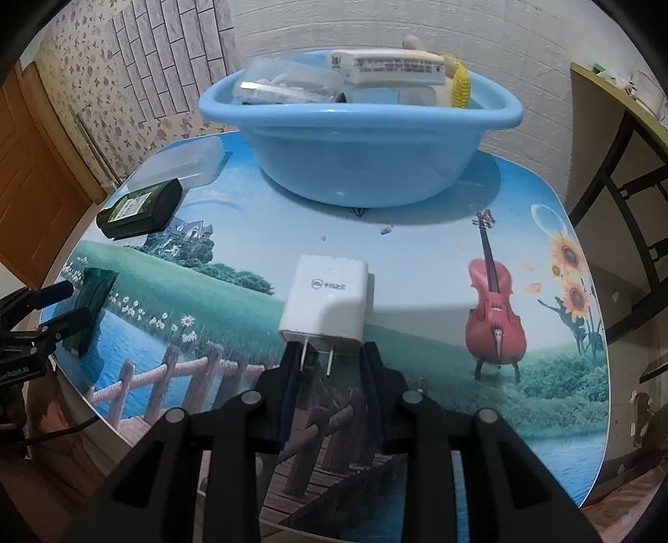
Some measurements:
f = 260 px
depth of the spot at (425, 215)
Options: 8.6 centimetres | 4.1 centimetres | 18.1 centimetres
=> 18.1 centimetres
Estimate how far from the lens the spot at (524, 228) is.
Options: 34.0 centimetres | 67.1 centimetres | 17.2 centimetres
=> 17.2 centimetres
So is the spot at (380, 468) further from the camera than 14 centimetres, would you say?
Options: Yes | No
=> No
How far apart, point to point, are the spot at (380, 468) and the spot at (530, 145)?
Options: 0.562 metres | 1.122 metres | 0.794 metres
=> 0.794 metres
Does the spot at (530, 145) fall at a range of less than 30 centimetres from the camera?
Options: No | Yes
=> No
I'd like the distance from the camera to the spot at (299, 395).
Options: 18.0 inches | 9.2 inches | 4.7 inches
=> 4.7 inches
